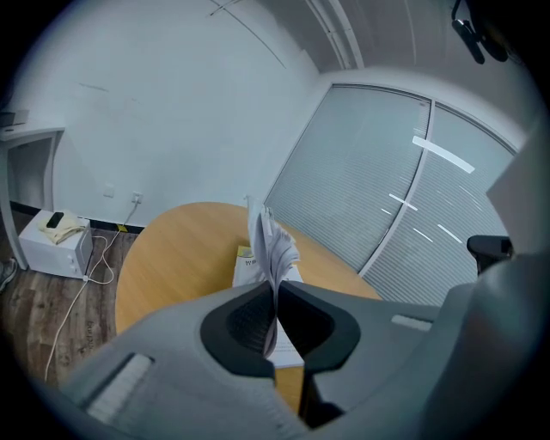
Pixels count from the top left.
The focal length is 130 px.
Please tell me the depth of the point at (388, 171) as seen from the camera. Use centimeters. Roughly 73.7 centimeters
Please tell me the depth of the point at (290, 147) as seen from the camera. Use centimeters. Roughly 127.5 centimeters
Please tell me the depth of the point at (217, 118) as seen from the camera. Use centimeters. Roughly 89.4 centimeters
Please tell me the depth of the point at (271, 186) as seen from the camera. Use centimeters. Roughly 136.4 centimeters
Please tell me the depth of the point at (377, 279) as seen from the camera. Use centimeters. Roughly 68.7 centimeters
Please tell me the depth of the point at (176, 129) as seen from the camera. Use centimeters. Roughly 74.8 centimeters
